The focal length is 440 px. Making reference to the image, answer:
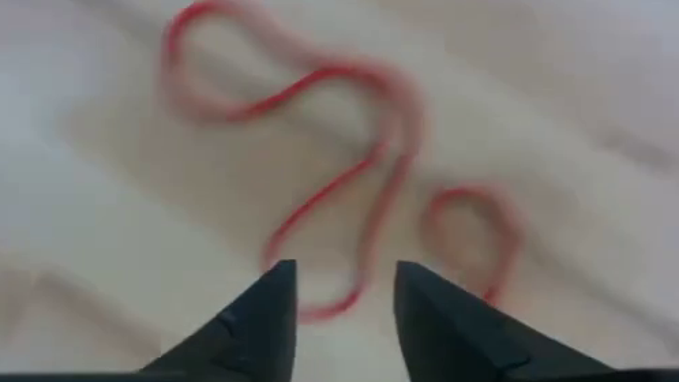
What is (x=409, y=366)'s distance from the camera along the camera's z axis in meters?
0.094

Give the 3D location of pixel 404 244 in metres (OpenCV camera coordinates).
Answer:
(0.021, 0.018, 0.149)

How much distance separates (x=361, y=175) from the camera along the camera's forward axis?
14.7cm

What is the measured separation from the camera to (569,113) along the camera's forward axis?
140 mm

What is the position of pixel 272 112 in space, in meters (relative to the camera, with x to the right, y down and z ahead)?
(-0.022, -0.026, 0.146)

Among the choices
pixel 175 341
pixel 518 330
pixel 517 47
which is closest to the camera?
pixel 518 330

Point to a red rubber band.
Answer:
(349, 173)

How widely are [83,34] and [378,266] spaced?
128 millimetres

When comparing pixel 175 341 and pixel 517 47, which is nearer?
pixel 517 47

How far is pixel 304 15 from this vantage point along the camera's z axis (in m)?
0.141

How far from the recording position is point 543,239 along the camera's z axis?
0.475 feet

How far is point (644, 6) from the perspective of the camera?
134mm

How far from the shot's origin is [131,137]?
0.494 ft

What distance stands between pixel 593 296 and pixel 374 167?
8.2cm

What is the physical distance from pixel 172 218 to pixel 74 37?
0.231 ft

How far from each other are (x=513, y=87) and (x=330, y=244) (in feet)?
0.248

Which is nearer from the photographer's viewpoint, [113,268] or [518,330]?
[518,330]

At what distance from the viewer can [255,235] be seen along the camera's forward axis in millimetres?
152
